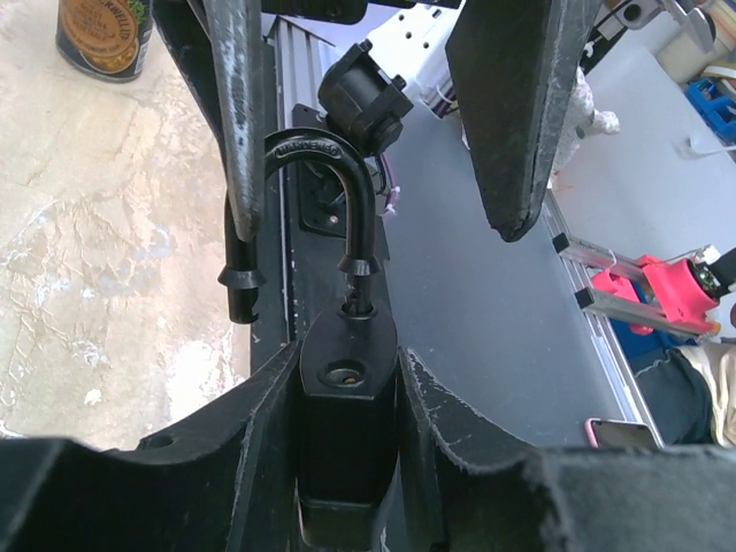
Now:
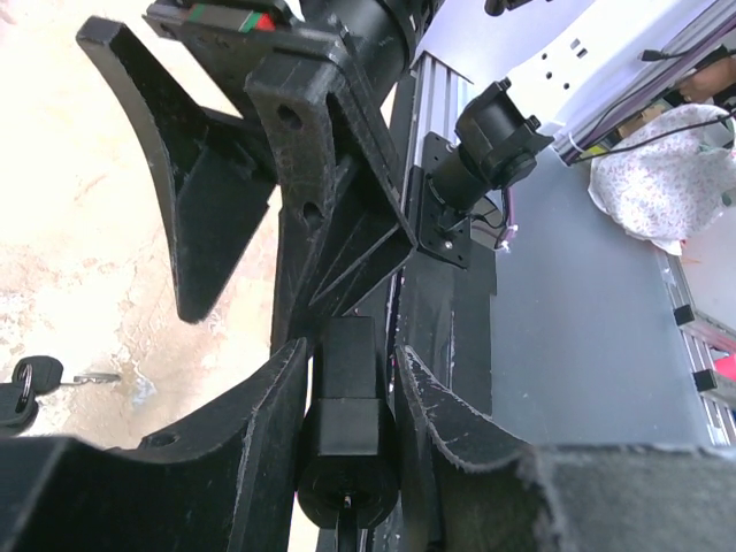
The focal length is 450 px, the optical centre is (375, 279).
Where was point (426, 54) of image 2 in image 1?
[280, 19]
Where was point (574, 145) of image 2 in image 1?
[443, 97]
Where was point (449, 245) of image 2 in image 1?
[334, 219]
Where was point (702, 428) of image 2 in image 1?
[587, 340]
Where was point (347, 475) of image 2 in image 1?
moved
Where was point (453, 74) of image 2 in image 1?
[312, 38]
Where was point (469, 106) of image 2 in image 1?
[330, 72]
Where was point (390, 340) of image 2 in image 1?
[291, 328]
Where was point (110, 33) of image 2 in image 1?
moved
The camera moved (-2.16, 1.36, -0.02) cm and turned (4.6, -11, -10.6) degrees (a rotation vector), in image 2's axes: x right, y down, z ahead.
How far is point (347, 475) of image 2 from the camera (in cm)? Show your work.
Match in image 1: it moved, so can't triangulate
Estimated depth ~ 11.0 cm
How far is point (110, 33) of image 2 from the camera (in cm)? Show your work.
Match in image 1: it moved, so can't triangulate
Estimated depth ~ 14.0 cm
